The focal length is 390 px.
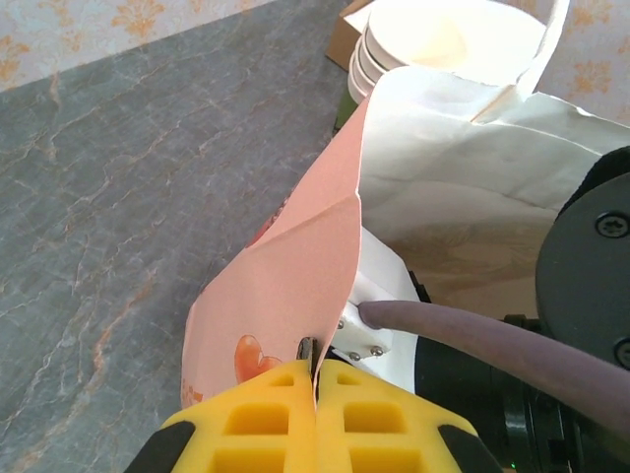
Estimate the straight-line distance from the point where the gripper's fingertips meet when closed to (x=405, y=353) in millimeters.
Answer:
65

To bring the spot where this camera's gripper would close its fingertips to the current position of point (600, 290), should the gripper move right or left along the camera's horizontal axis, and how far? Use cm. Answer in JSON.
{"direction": "right", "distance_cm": 5.6}

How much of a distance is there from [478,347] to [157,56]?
1.573 ft

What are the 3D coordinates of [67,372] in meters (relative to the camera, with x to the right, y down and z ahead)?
(-0.187, 0.104, 0.295)

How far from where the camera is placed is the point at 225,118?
0.426m

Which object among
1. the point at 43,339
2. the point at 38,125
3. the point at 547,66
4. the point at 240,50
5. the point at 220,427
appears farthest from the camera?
the point at 547,66

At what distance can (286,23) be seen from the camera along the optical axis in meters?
0.511

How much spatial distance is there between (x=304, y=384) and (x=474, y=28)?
22.94 inches

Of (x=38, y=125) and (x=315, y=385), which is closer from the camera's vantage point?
(x=315, y=385)

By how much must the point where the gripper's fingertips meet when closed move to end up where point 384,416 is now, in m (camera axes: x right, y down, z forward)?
(0.013, -0.001, -0.022)

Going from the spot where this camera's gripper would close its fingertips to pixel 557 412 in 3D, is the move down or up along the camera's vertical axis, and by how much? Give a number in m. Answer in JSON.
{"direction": "down", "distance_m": 0.023}

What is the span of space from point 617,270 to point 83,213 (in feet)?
1.251

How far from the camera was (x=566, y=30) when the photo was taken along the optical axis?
559 mm

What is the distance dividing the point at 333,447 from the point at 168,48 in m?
0.492

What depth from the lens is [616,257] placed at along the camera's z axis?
7.5 centimetres

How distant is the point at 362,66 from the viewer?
1.079ft

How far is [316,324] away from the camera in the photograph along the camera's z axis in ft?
0.299

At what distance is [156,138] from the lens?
15.57 inches

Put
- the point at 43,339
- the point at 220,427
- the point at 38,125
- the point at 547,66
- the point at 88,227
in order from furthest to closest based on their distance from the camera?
1. the point at 547,66
2. the point at 38,125
3. the point at 88,227
4. the point at 43,339
5. the point at 220,427

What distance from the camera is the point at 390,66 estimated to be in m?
0.306

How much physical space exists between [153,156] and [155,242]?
9.4 cm

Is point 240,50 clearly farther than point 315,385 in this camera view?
Yes

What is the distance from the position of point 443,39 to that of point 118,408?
392 mm

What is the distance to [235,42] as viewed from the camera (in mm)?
474

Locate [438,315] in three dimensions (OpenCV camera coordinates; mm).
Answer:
(25, 15, 75)

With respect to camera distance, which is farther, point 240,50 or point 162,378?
point 240,50

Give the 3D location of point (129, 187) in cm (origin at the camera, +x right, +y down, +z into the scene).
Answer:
(-17.2, -4.7, 36.7)
